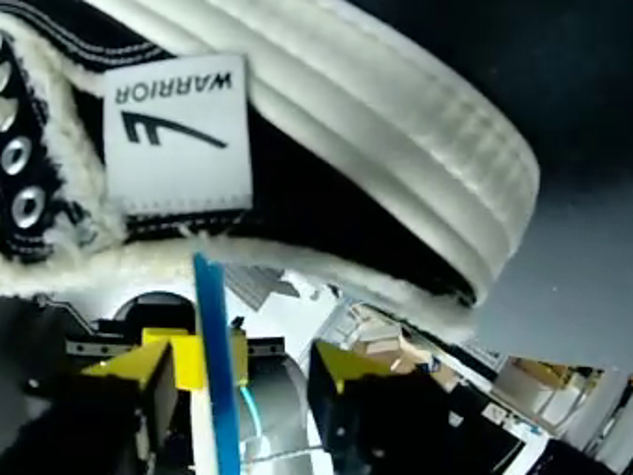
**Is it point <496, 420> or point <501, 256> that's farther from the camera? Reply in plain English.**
Of point <496, 420> and point <501, 256>, the one sitting further away is point <496, 420>.

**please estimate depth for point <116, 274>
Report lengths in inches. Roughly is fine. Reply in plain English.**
Seen from the camera, point <116, 274> lies at a depth of 3 inches.

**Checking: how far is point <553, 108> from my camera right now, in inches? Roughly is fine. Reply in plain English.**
The camera is separated from point <553, 108> by 3 inches.

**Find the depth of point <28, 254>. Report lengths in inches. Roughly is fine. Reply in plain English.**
From the viewpoint of this photo, point <28, 254> is 3 inches away.

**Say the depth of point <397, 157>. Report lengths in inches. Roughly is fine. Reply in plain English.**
The depth of point <397, 157> is 3 inches.

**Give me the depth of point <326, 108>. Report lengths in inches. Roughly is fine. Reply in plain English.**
Measured from the camera, point <326, 108> is 3 inches away.

